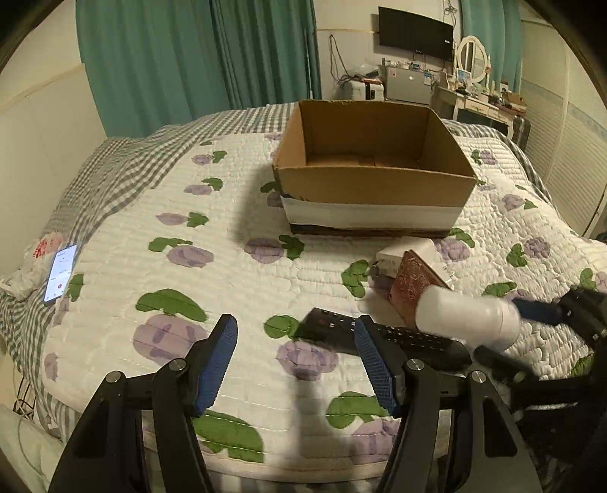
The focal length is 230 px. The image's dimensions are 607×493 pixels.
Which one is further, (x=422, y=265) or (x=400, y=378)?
(x=422, y=265)

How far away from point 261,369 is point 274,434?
0.048 meters

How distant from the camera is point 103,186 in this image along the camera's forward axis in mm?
313

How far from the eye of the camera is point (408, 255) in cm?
19.5

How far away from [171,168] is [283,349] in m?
0.386

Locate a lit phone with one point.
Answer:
(61, 273)

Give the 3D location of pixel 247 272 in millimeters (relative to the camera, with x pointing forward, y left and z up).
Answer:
(232, 47, -13)

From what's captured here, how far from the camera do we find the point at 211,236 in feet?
0.861

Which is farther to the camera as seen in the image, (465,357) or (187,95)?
(187,95)

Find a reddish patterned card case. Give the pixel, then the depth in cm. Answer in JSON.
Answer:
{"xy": [411, 286], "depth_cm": 19.5}

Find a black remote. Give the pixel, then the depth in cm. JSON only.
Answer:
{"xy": [420, 343], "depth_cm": 15.9}

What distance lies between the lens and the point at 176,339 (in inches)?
4.94

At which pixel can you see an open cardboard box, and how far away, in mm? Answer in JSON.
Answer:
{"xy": [373, 182], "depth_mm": 206}

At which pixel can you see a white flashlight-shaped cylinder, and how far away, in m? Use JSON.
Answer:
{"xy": [466, 314], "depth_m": 0.118}

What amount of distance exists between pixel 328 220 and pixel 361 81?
70.59 inches

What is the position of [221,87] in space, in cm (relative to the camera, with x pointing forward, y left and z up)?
(170.5, 70.2, 165.0)

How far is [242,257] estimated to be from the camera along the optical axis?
252 millimetres

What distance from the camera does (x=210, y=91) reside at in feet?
4.968

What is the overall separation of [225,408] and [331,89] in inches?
93.24

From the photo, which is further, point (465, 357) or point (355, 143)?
point (355, 143)

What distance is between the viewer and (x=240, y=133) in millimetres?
460

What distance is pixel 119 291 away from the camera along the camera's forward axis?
0.469ft
